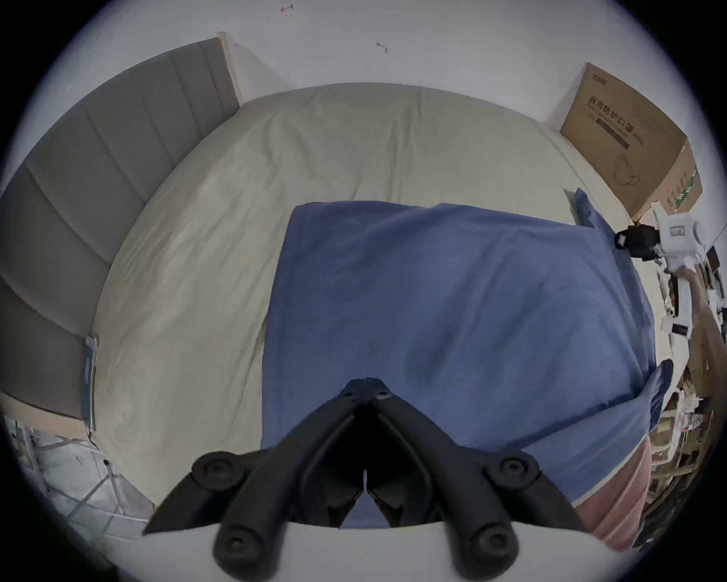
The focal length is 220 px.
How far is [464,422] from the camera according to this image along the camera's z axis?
137mm

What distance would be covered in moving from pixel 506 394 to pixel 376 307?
139mm

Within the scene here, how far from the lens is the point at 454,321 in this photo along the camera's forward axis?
0.17m

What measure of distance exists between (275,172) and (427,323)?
290 millimetres

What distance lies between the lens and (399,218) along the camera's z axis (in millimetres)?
221

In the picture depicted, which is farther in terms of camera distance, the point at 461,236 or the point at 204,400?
the point at 461,236

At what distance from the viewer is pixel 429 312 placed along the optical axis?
0.18 metres

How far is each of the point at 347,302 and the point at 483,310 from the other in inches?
4.87

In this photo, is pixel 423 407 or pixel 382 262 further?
pixel 382 262

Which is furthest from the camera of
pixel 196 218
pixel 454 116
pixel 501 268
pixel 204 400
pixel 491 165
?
pixel 454 116

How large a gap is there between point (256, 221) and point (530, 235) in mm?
343

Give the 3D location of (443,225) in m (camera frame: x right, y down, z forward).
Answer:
(0.088, -0.073, 0.219)

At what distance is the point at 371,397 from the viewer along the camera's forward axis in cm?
8.8

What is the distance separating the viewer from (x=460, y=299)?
0.18 meters

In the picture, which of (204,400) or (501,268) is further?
(501,268)

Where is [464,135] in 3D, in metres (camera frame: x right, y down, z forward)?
(0.209, -0.325, 0.337)

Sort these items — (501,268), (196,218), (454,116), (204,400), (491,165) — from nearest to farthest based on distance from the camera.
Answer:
(204,400) → (501,268) → (196,218) → (491,165) → (454,116)

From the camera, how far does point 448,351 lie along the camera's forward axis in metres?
0.16

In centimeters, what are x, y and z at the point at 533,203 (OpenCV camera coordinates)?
(26.4, -13.8, 24.8)

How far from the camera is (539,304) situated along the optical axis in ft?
0.58

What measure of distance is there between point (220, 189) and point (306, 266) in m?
0.23

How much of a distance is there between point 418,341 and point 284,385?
4.37 inches

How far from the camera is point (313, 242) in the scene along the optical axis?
0.21 meters
